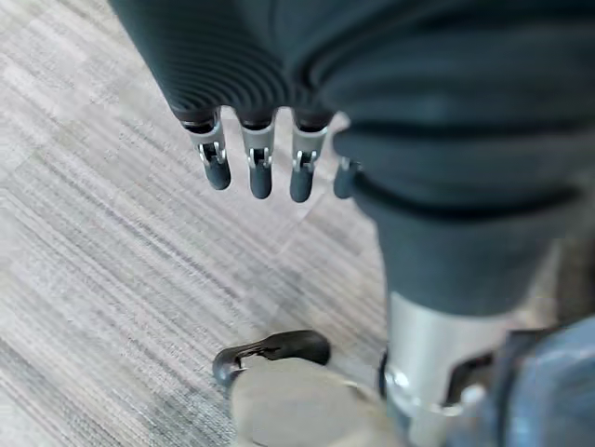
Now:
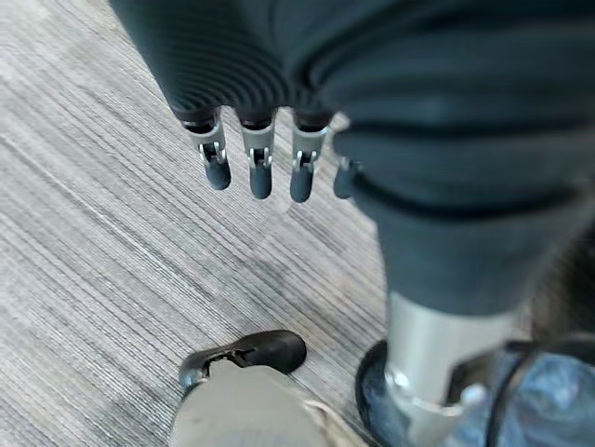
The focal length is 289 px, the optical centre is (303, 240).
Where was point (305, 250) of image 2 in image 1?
[323, 253]
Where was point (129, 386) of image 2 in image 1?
[169, 380]
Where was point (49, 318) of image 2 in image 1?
[98, 320]
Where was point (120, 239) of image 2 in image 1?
[156, 249]
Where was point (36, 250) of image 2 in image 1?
[86, 261]
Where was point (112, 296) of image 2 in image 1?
[151, 299]
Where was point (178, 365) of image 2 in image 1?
[211, 360]
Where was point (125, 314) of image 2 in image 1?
[163, 315]
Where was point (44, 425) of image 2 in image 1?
[96, 414]
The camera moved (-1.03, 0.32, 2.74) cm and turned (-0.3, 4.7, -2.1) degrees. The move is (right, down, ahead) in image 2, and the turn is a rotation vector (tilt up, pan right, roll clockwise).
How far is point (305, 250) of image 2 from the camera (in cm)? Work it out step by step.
Same point in image 1: (323, 253)
Lens distortion: small
With the camera's turn undone = (323, 253) rotated by (0.3, -4.7, 2.1) degrees = (299, 252)
Parallax in x = 299 - 305 = -6 px, too small to triangulate
Estimated depth ~ 46.2 cm
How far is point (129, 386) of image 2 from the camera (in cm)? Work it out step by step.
Same point in image 1: (169, 380)
Lens distortion: small
With the camera's turn undone = (169, 380) rotated by (0.3, -4.7, 2.1) degrees = (134, 379)
Parallax in y = 379 - 386 = -7 px, too small to triangulate
Estimated depth ~ 39.1 cm
